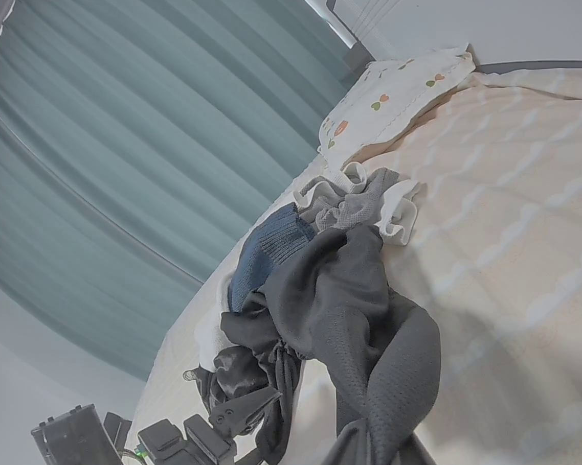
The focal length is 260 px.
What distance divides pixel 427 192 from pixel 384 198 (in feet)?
0.196

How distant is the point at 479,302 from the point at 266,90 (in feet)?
5.012

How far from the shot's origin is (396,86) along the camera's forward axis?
536 millimetres

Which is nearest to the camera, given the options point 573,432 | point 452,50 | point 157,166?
point 573,432

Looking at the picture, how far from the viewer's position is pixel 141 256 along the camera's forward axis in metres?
1.882

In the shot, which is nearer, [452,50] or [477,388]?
[477,388]

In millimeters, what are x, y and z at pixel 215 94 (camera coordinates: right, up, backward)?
(-438, 748, -1436)

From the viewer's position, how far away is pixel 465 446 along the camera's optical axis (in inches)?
4.18

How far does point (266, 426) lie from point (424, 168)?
0.416 metres

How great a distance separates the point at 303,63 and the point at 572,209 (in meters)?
1.506

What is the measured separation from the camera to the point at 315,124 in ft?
4.867

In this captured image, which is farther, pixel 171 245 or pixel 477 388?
pixel 171 245

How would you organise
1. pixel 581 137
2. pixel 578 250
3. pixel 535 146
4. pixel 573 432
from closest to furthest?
pixel 573 432 → pixel 578 250 → pixel 581 137 → pixel 535 146

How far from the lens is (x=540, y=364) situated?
100 mm

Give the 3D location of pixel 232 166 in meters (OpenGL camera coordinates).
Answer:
(-0.348, 0.383, -1.605)

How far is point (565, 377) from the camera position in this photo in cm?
8.2

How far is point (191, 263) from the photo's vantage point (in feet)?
6.231

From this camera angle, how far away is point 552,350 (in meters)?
0.099

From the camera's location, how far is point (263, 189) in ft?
5.431

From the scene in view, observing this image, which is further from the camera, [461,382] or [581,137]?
[581,137]

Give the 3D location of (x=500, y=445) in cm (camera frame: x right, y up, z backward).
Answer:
(11.6, -12.3, -8.9)

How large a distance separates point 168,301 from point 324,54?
1980 millimetres

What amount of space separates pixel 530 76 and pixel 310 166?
88.9 centimetres
